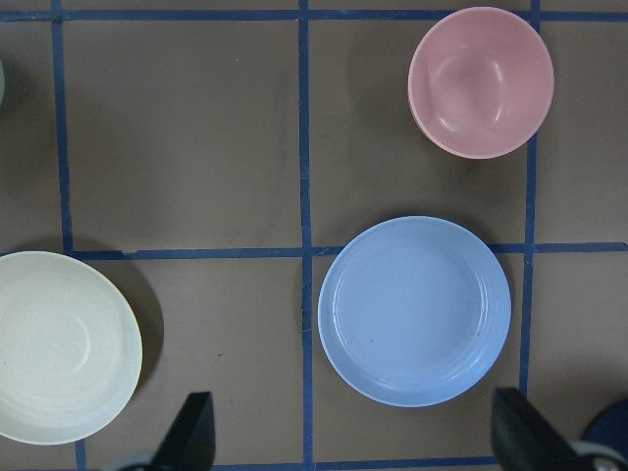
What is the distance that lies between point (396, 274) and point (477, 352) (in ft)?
0.403

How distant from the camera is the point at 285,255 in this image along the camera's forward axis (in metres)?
0.483

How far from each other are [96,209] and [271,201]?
18.0cm

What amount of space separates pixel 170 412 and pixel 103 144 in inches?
11.51

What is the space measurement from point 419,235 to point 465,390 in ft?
0.565

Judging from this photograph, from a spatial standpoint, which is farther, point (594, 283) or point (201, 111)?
point (594, 283)

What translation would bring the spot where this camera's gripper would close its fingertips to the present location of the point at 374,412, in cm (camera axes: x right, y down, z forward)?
(5.0, 14.1, 34.5)

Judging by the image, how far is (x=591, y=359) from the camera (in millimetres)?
509

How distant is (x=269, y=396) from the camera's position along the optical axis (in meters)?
0.496

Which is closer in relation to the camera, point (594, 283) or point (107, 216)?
point (107, 216)

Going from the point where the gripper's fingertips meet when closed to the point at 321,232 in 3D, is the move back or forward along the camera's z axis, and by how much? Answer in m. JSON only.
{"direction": "forward", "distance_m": 0.324}

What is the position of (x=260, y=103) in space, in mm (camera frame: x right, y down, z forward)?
(-61, -133, 467)

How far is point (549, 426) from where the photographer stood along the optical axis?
4.81 inches

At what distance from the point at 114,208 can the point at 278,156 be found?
178mm

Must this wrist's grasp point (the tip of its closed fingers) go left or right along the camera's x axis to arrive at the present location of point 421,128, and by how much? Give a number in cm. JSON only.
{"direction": "right", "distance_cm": 8.3}

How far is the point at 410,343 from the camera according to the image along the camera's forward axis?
1.629 ft

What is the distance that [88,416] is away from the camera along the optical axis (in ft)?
1.547

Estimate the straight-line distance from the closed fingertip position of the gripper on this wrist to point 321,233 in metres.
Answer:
0.329

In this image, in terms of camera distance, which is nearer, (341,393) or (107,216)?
(107,216)

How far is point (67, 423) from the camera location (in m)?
0.474

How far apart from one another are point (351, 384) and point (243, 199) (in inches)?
8.84

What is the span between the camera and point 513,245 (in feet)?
1.620

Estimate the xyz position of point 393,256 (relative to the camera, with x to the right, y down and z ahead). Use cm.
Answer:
(7.9, 2.6, 48.6)

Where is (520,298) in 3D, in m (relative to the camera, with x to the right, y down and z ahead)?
(0.221, 0.073, 0.500)

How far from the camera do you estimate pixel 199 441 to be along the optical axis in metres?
0.130
